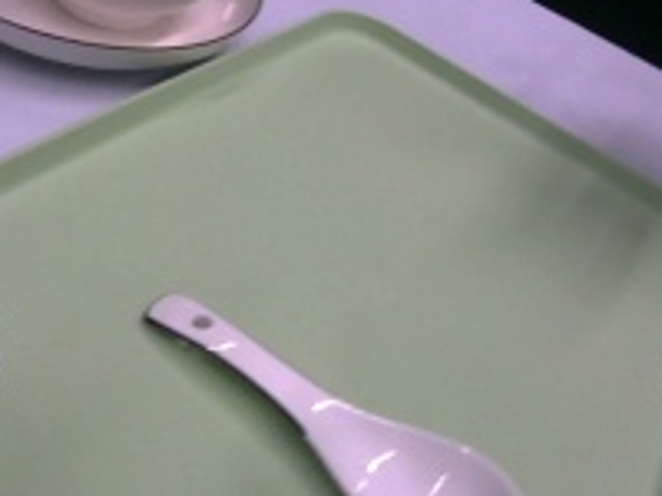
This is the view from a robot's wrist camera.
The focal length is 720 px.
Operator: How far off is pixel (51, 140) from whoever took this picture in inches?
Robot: I'd say 10.7 inches.
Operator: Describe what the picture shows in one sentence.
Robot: A white ceramic-looking spoon with a hole in its handle lies on a pale green tray, with part of a dark-rimmed white dish on the light surface beyond.
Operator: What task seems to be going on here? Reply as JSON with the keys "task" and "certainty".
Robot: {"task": "possibly picking up or placing tableware", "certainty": "low"}
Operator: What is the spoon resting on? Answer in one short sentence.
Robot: The spoon is resting on the green tray.
